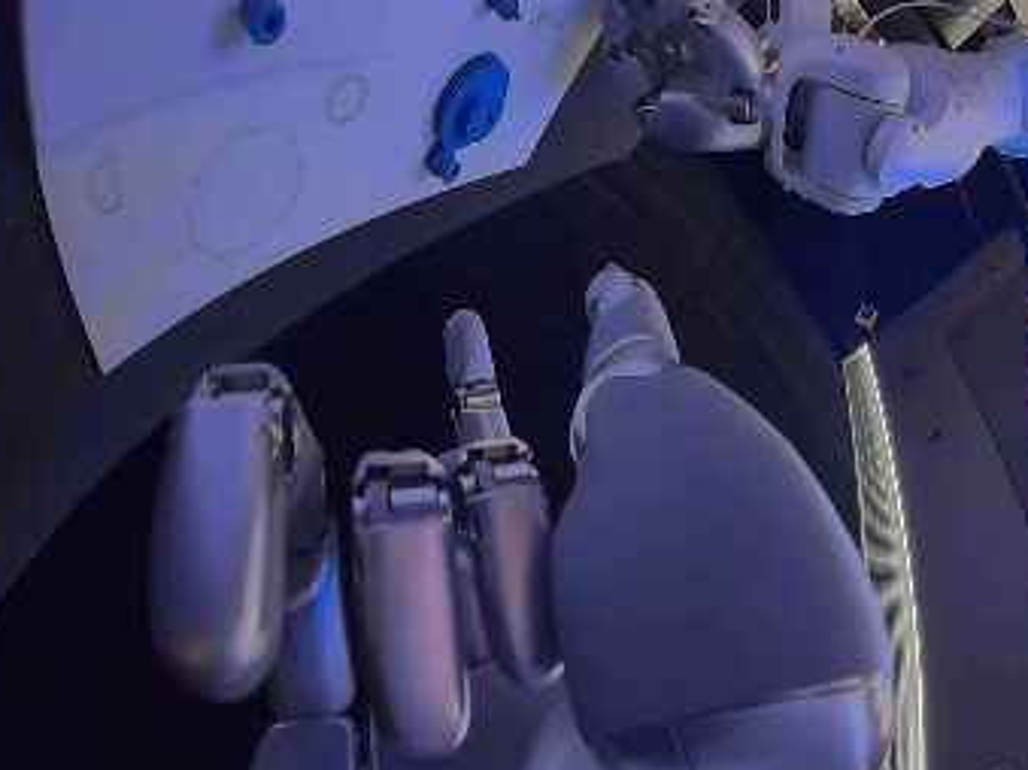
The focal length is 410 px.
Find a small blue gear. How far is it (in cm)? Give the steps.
Position in the image: (474, 95)
Endpoints: (436, 174), (496, 55)
Apparent span = sqrt((496 - 436)^2 + (174 - 55)^2) = 133 px
Actual span ≈ 7.8 cm
Distance = focal length * actual span / apparent span = 410 * 7.8 / 133 = 24.0 cm
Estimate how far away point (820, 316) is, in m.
2.286
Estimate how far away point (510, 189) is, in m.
0.452
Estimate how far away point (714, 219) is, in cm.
188.2
